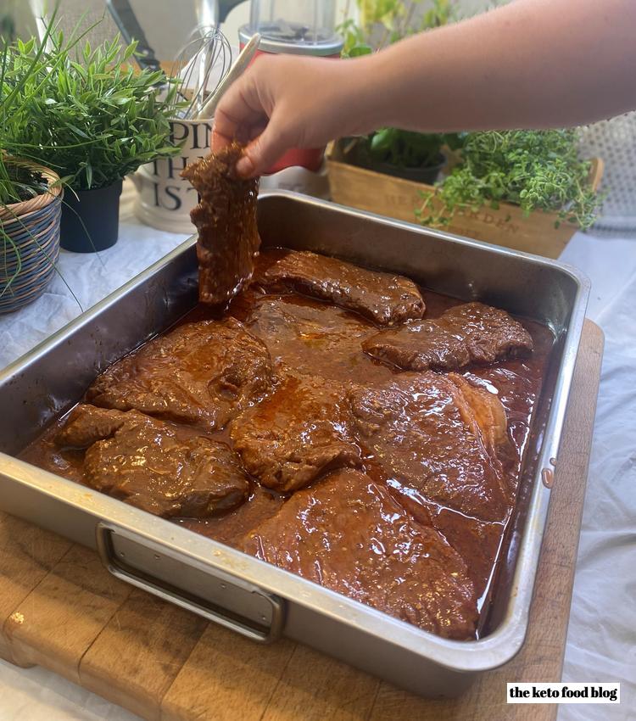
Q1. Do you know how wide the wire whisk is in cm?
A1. 6.2 centimetres

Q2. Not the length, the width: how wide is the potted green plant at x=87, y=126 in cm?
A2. 21.7 centimetres

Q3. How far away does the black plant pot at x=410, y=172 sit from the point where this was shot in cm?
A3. 110.3 centimetres

